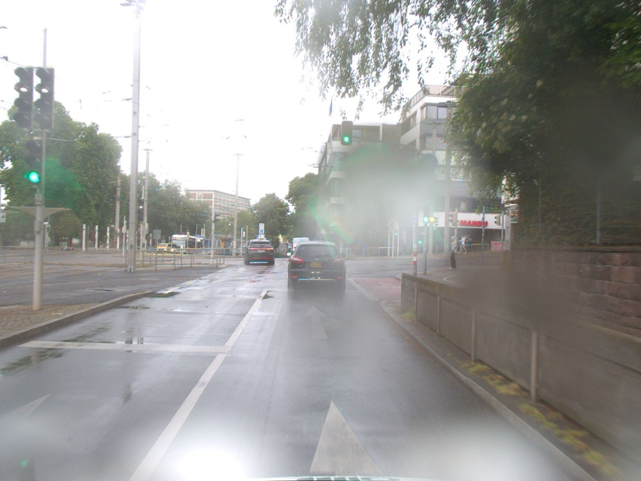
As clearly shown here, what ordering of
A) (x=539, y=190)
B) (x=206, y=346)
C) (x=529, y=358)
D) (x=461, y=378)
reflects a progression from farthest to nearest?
(x=539, y=190), (x=206, y=346), (x=461, y=378), (x=529, y=358)

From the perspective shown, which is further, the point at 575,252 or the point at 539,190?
the point at 539,190

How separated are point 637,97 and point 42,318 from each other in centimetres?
953

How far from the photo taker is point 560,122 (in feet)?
35.2

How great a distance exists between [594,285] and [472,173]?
18.3 ft

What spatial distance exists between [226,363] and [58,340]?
2.96 meters

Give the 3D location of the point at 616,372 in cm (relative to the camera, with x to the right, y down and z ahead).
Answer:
(207, 88, 454)

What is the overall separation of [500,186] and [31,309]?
11.5 metres

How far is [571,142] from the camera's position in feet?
38.0

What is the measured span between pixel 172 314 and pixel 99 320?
1905 mm

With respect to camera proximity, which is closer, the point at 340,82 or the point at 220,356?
the point at 220,356

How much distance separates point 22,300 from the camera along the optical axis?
13962mm

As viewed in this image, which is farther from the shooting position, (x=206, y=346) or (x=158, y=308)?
(x=158, y=308)

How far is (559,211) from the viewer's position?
11.8m

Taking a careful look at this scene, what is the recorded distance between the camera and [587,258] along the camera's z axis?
34.5ft

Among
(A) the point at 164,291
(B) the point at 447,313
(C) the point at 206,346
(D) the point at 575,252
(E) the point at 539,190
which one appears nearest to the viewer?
(C) the point at 206,346

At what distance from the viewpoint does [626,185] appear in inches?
369

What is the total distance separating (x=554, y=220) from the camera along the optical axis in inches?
469

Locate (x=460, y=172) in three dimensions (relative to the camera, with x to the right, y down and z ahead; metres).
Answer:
(3.52, -1.62, 16.26)

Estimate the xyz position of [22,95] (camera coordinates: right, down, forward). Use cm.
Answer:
(-547, -252, 1181)

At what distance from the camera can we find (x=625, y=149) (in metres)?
9.41

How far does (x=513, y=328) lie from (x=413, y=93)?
320 inches

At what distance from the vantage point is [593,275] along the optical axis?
33.8 ft
